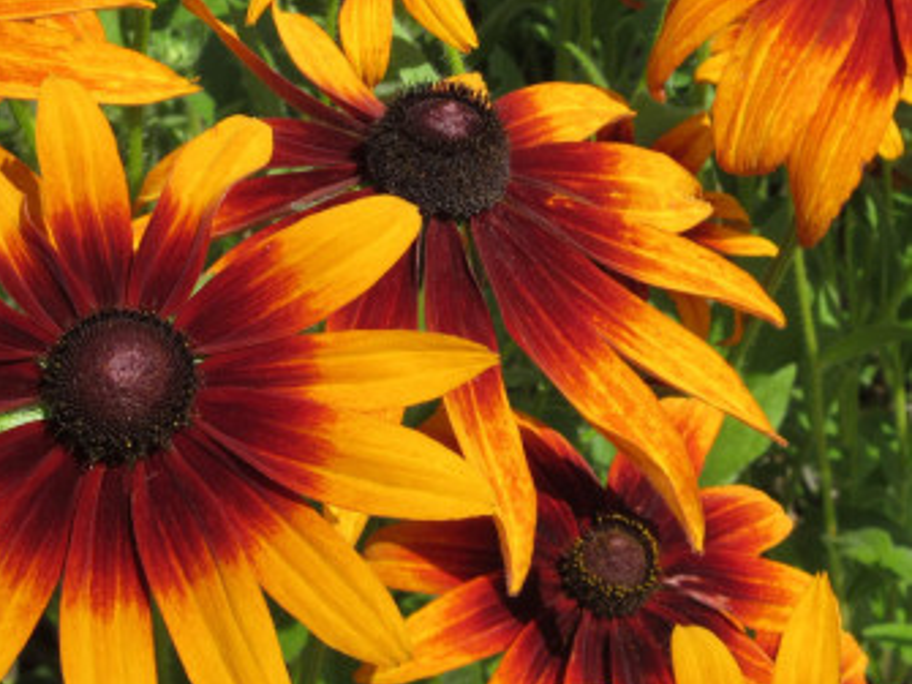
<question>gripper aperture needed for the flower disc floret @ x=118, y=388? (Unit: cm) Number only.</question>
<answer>1.9</answer>
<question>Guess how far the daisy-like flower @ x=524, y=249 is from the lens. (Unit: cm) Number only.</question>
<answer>32.0</answer>
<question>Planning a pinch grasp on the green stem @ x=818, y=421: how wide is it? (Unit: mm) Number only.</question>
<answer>3</answer>
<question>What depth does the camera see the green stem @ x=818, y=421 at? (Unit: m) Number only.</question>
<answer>0.411</answer>
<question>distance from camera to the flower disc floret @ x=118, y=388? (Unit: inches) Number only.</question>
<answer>10.6</answer>
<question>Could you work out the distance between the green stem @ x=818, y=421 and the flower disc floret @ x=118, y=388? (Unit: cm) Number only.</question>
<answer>17.9</answer>
